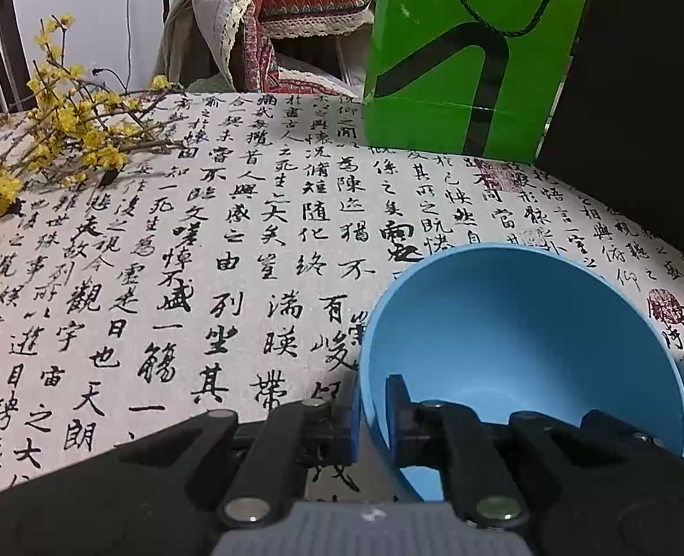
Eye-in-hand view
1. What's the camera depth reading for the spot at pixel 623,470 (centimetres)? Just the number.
5.9
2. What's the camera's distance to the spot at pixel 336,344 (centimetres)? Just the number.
24.3
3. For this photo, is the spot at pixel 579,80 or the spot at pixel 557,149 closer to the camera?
spot at pixel 579,80
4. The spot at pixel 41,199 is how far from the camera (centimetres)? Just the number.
31.6
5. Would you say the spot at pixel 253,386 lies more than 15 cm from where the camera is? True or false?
true
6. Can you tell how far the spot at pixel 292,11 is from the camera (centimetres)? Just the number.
75.8
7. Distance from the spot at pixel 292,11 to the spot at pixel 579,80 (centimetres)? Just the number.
65.4
